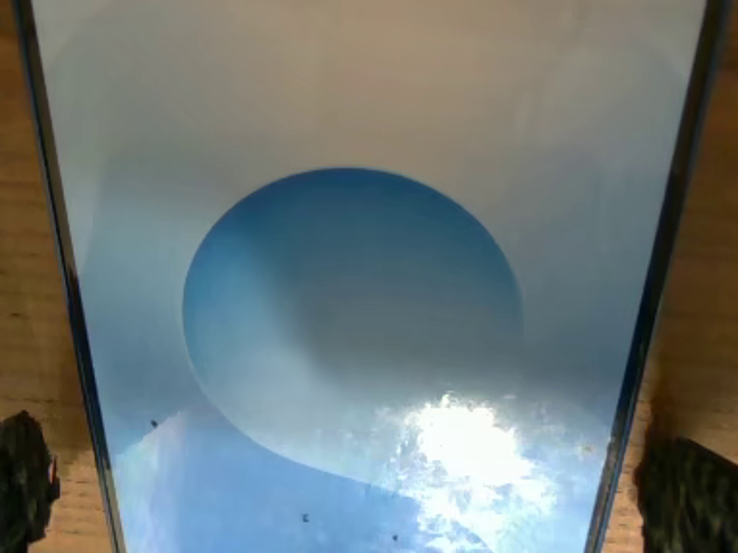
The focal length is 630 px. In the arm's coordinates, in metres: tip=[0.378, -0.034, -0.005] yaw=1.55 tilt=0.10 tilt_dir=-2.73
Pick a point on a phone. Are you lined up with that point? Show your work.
Phone: pixel (368, 95)
Spot straight below the gripper: (338, 474)
Error right in the image ~ 0.004 m
Error up in the image ~ 0.057 m
Image right, in the arm's axes = (cos(yaw), sin(yaw)) = (cos(1.55), sin(1.55)) = (0.021, 1.000)
Image up, in the arm's axes = (-sin(yaw), cos(yaw)) = (-1.000, 0.021)
Move = error right * image right + error up * image up = 0.004 * (0.021, 1.000) + 0.057 * (-1.000, 0.021) = (-0.057, 0.005) m
Target = tip + move = (0.378, -0.034) + (-0.057, 0.005) = (0.321, -0.029) m
Distance to move = sqrt((-0.057)**2 + 0.005**2) = 0.057 m
Lined up (within 0.02 m)? 0.057 >= 0.02, so no
